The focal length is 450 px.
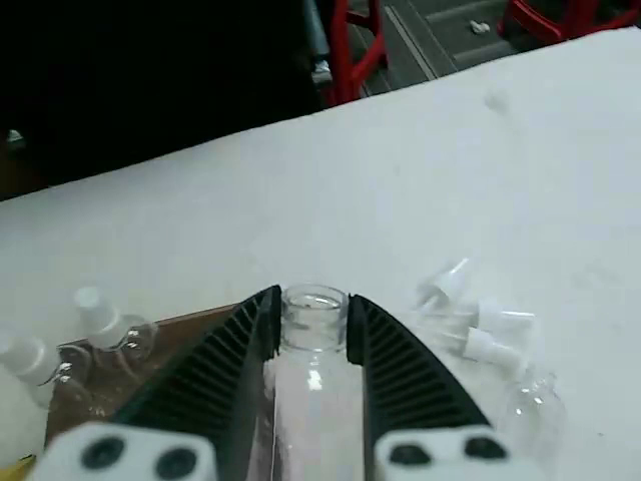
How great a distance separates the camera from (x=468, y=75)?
1.659 feet

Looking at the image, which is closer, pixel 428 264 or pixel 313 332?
pixel 313 332

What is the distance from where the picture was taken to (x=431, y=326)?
1.220ft

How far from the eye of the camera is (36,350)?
0.824 feet

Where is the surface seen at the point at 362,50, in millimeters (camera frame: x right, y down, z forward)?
(159, -628, 1544)

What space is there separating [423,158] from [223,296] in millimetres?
238

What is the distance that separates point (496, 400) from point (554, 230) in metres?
0.16

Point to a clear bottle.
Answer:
(315, 331)

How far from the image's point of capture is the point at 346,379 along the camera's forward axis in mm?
356

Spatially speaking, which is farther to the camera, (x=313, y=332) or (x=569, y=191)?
(x=569, y=191)

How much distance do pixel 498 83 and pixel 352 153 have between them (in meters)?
0.18

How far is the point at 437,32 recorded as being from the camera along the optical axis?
62.80 inches

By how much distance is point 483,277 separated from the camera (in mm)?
387

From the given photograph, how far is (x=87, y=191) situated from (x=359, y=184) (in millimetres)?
300

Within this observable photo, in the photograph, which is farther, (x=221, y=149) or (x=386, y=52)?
(x=386, y=52)

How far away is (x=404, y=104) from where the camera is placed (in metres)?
0.50

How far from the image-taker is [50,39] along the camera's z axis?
443 mm

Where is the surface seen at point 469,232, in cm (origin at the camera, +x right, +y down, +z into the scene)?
(13.9, -0.3, 41.0)
